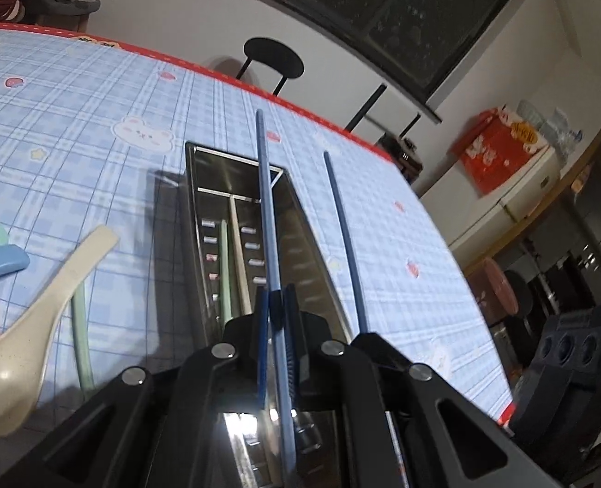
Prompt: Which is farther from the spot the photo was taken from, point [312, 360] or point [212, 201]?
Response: point [212, 201]

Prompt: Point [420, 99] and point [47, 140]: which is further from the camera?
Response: point [420, 99]

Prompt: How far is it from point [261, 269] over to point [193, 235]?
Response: 0.08 metres

